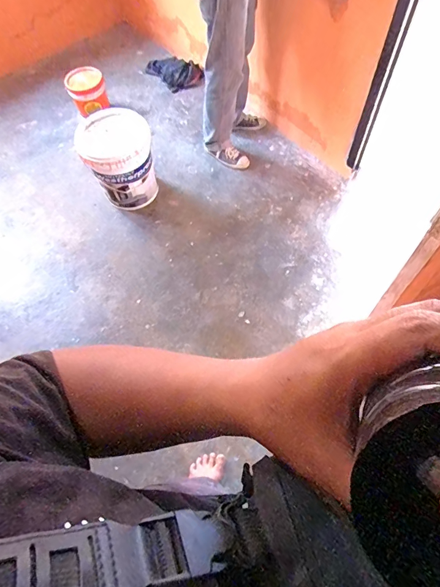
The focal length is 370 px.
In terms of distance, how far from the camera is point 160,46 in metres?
2.083

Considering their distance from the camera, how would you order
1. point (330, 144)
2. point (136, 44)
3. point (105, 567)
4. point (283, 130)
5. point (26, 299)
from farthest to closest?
1. point (136, 44)
2. point (283, 130)
3. point (330, 144)
4. point (26, 299)
5. point (105, 567)

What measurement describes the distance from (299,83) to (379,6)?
0.445m

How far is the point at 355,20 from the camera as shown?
1182 mm

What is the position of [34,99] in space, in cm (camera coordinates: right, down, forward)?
(-76.8, -80.1, 152.4)

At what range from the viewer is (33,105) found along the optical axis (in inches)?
60.16

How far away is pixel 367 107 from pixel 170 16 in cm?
134.1

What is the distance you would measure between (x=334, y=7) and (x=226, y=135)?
556mm

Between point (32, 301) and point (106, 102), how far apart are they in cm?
88.7

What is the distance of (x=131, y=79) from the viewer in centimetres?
167.5

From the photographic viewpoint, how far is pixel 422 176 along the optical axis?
1.399m

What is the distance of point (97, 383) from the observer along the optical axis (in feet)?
0.944

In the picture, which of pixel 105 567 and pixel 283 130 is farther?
pixel 283 130

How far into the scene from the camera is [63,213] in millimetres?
1466

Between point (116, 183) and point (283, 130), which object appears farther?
point (283, 130)

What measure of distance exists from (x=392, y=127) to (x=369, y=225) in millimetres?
363

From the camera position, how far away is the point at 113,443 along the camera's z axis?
0.880 ft

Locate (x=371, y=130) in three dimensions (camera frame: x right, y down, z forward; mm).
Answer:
(567, -608, 1379)

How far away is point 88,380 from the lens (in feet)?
0.953

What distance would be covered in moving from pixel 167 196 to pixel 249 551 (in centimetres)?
147.0

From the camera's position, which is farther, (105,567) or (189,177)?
(189,177)

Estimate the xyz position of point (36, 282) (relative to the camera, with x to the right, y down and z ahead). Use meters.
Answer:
(-0.685, -0.042, 1.378)

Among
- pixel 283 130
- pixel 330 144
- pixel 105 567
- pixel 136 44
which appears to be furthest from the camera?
pixel 136 44
